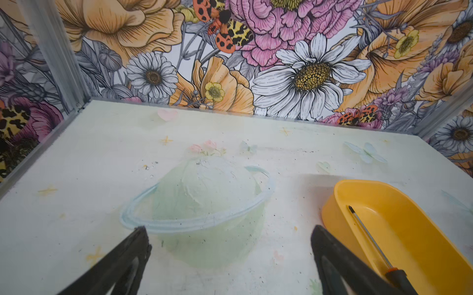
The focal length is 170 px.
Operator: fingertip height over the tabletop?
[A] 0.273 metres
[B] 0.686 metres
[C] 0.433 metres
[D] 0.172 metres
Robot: D
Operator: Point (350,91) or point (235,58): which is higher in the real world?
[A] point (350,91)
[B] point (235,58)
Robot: B
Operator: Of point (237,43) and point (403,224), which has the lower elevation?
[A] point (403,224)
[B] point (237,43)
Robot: A
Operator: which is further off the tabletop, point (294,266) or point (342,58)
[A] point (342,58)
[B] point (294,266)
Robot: A
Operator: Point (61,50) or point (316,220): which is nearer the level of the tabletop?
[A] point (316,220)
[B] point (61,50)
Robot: A
